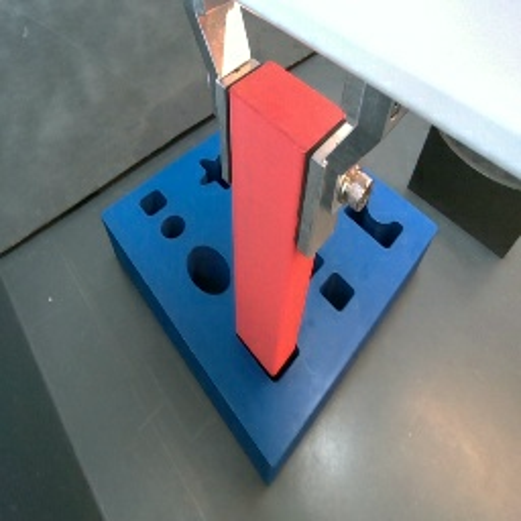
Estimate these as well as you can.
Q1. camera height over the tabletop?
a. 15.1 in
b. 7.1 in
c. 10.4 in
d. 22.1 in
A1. c.

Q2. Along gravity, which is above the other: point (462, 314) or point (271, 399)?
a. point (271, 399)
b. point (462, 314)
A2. a.

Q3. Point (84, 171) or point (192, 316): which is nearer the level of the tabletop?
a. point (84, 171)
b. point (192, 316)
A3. a.

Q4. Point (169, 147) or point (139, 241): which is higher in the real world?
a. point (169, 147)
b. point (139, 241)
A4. b.

